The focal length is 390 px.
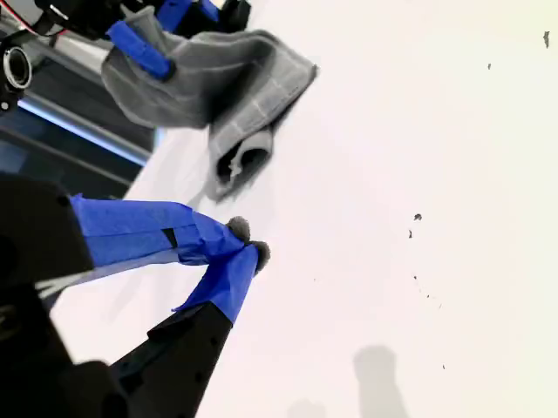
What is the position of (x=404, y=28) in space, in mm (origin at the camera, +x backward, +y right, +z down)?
(-270, 84, -123)

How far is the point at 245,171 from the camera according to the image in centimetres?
36.4

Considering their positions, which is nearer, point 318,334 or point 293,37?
point 318,334

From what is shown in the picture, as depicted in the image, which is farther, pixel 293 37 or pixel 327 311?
pixel 293 37

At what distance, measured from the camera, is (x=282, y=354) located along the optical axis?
0.22m

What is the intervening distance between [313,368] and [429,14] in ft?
0.75

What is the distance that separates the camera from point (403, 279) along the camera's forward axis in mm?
178

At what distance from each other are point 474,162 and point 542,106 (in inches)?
1.34

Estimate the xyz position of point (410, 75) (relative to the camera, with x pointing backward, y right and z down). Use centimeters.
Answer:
(-24.1, 7.8, -8.1)

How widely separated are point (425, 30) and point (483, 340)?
19.4cm

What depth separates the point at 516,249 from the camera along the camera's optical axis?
14.7 centimetres

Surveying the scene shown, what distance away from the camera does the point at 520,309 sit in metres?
0.14

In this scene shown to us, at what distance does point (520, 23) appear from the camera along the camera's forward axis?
7.63 inches

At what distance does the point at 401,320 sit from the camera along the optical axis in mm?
170

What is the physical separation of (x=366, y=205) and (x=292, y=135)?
0.421 ft

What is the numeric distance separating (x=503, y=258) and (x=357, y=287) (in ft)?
0.23

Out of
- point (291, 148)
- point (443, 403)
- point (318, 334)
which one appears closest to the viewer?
point (443, 403)

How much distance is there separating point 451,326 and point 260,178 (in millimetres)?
213

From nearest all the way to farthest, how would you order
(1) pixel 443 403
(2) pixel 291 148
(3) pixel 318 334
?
(1) pixel 443 403 → (3) pixel 318 334 → (2) pixel 291 148

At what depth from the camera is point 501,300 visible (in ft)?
0.47

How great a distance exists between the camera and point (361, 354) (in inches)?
6.96

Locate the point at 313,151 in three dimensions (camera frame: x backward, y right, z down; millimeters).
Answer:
(-288, 23, -41)

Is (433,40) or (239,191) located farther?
(239,191)
